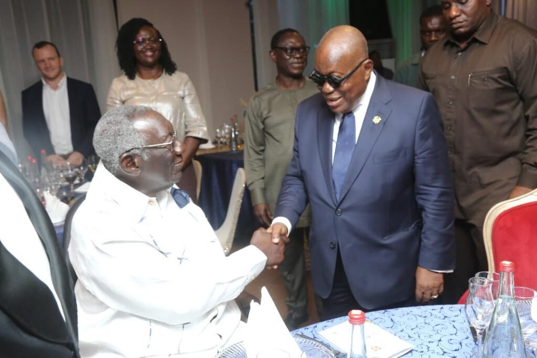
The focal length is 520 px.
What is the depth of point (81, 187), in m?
3.551
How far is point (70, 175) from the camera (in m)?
3.561
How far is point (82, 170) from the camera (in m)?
3.922
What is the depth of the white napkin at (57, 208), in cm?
291.2
